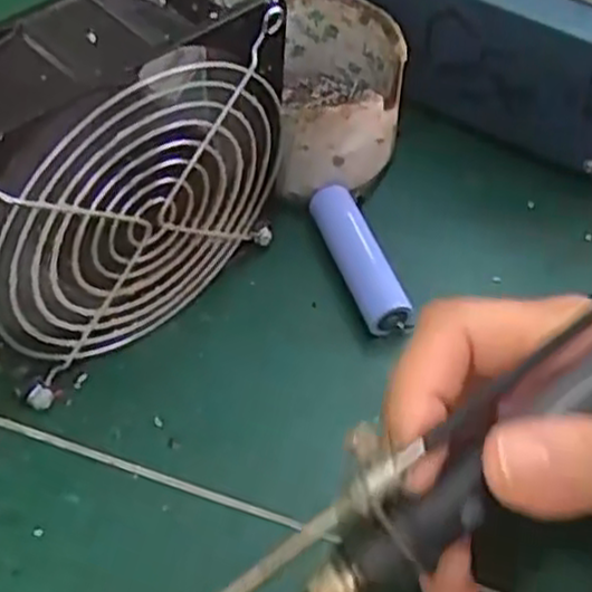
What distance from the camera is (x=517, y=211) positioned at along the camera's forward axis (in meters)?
0.362

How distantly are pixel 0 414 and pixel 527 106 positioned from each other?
246 mm

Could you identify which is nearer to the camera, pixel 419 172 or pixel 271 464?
pixel 271 464

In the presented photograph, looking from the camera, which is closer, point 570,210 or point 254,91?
point 254,91

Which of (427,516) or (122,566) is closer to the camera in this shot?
(427,516)

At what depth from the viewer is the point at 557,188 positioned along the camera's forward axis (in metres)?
0.368

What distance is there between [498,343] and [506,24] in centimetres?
17.6

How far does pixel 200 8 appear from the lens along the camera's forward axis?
0.866 ft

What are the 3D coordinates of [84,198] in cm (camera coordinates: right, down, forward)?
(-6.0, -2.8, 24.1)

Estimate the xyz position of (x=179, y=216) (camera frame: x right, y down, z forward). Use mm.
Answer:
(-38, -26, 278)

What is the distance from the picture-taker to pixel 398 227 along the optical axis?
35.5 centimetres

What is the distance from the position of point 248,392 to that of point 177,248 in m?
0.058

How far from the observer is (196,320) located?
320 mm

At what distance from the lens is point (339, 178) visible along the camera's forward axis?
0.341 metres

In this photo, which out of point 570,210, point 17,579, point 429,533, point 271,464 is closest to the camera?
point 429,533

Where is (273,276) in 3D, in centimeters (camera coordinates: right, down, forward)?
(-0.9, -0.8, 33.3)

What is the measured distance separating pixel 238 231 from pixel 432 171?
4.28 inches

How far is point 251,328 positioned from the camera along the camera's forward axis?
1.055ft

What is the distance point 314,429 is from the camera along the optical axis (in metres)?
0.300

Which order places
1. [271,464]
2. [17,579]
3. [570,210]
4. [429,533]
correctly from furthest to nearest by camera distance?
[570,210], [271,464], [17,579], [429,533]

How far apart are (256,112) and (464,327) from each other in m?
0.105

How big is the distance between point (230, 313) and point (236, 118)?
85 mm

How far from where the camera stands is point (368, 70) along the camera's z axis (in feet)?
1.224
